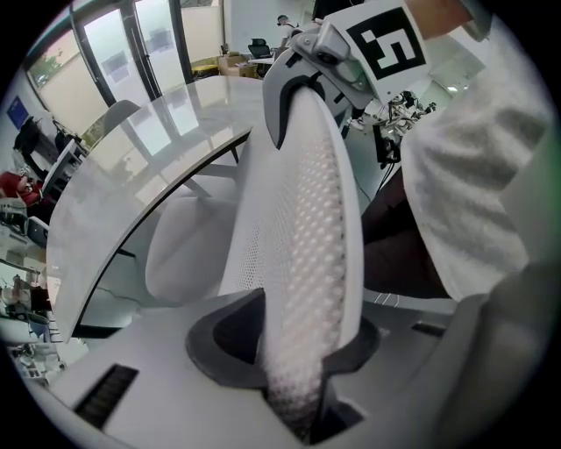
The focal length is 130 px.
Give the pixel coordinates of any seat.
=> x=180, y=254
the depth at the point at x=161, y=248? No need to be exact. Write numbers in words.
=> Forty-four centimetres.
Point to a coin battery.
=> Not in frame.
